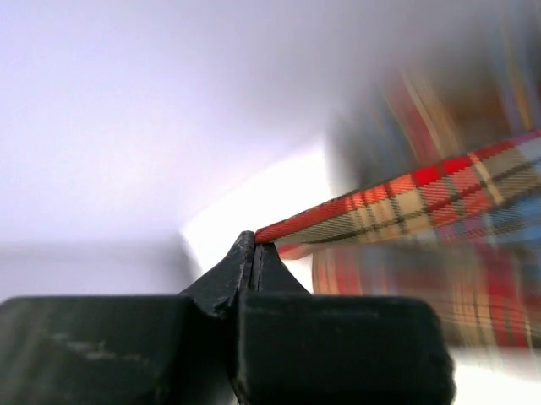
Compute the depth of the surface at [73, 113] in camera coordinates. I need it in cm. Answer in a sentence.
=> Seen from the camera, the surface at [73, 113] lies at a depth of 19.3 cm.
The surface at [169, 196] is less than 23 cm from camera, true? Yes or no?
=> no
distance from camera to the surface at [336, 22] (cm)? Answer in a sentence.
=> The surface at [336, 22] sits 18.3 cm from the camera.
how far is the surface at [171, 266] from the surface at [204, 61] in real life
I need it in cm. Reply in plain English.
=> Straight-line distance, the surface at [204, 61] to the surface at [171, 266]: 39.1 cm.
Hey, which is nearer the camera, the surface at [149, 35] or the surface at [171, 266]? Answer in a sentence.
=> Looking at the surface at [149, 35] and the surface at [171, 266], what sits nearer the lens is the surface at [149, 35].
